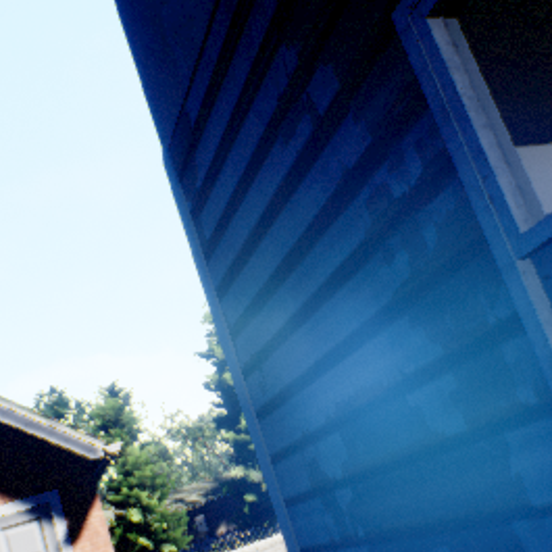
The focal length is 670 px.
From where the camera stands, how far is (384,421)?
90.9 inches

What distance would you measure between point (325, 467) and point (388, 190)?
4.20 ft

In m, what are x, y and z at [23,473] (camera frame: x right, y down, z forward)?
(-4.05, 3.22, 10.57)

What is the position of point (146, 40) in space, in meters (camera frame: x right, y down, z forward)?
(-0.72, -1.30, 3.94)

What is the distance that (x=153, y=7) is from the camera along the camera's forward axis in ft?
12.3

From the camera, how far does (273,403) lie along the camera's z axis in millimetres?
3162

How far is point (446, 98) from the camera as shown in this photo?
5.91 ft

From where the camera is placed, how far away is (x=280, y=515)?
3278 mm

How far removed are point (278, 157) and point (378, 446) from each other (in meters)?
1.20

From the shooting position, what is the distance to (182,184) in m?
3.82

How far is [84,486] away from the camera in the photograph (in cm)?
1078

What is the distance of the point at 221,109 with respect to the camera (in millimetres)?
3154

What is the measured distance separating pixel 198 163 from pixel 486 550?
237cm

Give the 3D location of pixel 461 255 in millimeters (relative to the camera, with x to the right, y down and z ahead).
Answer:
(513, -51, 1839)

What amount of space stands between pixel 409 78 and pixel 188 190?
2.00 metres

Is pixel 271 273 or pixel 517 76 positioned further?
pixel 517 76

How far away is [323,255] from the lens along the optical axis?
8.26 ft

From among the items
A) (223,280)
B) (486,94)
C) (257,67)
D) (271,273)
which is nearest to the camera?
(486,94)

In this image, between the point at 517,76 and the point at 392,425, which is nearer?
the point at 392,425

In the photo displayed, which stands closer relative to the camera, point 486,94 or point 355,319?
point 486,94

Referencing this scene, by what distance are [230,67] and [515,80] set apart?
182 cm

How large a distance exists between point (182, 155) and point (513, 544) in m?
2.67

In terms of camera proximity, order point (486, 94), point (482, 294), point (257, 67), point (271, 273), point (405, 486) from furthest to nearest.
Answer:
1. point (271, 273)
2. point (257, 67)
3. point (405, 486)
4. point (486, 94)
5. point (482, 294)
